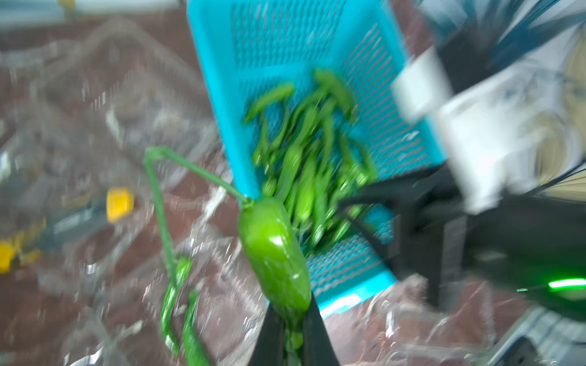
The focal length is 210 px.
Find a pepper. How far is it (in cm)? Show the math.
Position in the image: (283, 90)
Opposite edges: (245, 115), (294, 85)
Apparent size = √((294 - 245)² + (115 - 85)²) = 57 px
Real size ≈ 9.3 cm
Depth = focal length · real size / apparent size = 210 · 9.3 / 57 = 34.3 cm
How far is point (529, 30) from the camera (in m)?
0.384
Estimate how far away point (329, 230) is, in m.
0.294
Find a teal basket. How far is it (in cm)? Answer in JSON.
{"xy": [263, 42], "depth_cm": 29.9}
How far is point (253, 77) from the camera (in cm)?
33.6
